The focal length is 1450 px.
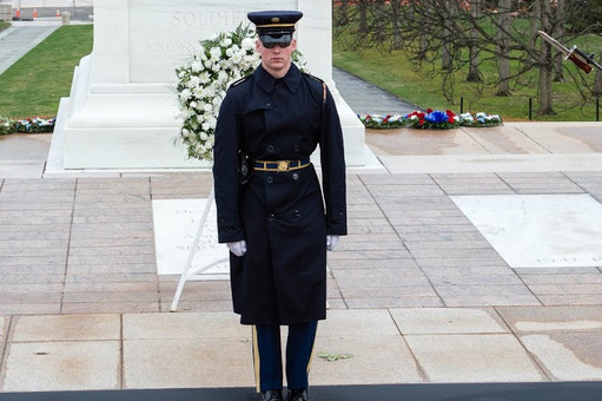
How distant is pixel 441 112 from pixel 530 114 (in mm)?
9371

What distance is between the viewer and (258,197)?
5.56 m

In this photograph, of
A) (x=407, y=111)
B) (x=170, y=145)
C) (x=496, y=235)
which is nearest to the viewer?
(x=496, y=235)

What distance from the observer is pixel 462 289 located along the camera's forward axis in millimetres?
7583

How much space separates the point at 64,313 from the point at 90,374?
99 cm

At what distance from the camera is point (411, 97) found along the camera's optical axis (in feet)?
89.5

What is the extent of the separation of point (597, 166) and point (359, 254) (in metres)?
3.15

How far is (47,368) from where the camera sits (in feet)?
20.4

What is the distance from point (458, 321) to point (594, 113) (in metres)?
18.6

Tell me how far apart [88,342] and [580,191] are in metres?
4.41

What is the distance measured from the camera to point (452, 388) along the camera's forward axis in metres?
6.00

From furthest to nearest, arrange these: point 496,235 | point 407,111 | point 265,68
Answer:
point 407,111 > point 496,235 > point 265,68

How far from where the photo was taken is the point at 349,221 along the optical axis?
9.05 m

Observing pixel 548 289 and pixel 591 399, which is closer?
pixel 591 399

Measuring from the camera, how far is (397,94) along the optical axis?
27.9 m

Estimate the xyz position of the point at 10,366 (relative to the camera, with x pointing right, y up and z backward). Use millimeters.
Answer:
(-1248, -709, -6236)

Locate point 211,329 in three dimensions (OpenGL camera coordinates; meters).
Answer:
(-0.42, -0.60, -6.81)

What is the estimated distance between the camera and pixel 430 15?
27.7 metres

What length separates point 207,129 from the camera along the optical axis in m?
7.47

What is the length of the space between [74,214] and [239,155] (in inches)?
150

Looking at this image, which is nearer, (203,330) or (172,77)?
(203,330)

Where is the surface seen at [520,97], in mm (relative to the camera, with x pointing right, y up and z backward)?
(4042, 1902, -26747)

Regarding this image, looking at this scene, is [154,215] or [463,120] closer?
[154,215]
